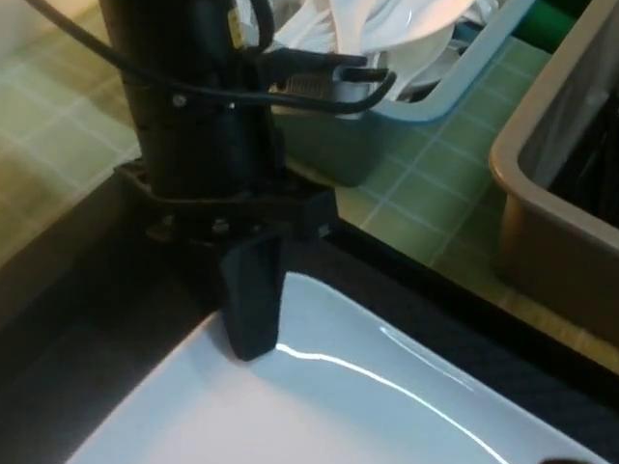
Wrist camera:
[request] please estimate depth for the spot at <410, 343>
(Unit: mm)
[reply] Estimated at 491 mm.
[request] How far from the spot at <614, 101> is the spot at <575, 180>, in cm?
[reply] 10.7 cm or so.
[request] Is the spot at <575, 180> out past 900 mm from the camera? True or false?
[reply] False.
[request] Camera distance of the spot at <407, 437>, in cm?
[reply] Depth: 44.8 cm.
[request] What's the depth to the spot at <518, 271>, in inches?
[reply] The camera is 20.6 in from the spot at <518, 271>.
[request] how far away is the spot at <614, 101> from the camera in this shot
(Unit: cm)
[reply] It's about 68.5 cm away.
